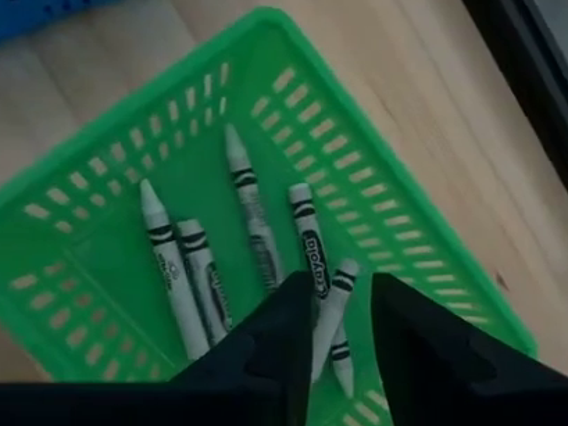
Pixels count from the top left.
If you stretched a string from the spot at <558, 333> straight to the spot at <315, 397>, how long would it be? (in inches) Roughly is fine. approx. 5 inches
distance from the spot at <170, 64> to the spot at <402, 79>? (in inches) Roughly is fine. approx. 4 inches
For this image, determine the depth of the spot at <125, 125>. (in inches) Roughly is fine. approx. 5 inches
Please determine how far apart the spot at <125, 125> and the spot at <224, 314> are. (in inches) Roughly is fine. approx. 3 inches
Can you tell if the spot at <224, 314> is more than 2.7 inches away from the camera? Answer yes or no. yes
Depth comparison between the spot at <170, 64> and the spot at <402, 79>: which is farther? the spot at <402, 79>
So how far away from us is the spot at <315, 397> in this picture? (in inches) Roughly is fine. approx. 7 inches
